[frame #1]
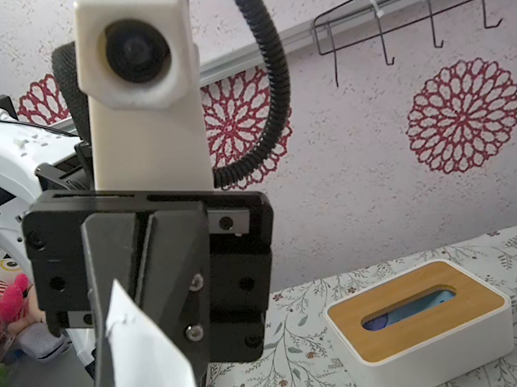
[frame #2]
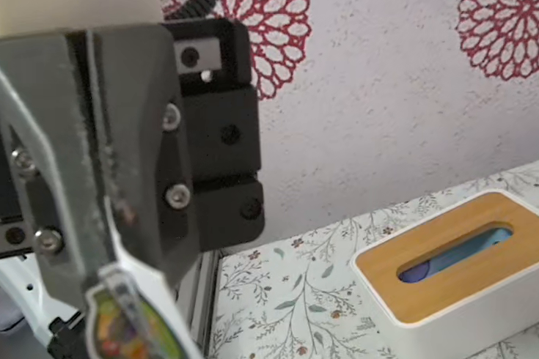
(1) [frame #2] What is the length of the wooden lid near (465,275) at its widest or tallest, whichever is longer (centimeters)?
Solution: 17.0
